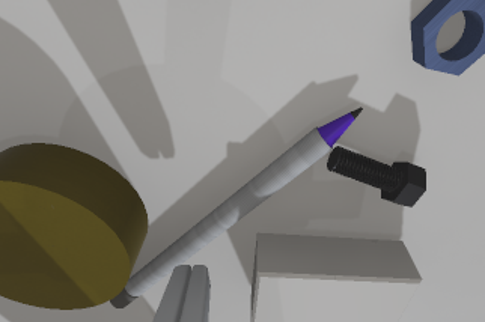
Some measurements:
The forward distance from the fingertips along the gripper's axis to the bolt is one centimetre.
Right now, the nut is ten centimetres from the gripper tips.
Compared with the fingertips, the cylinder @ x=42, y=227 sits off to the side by four centimetres to the left.
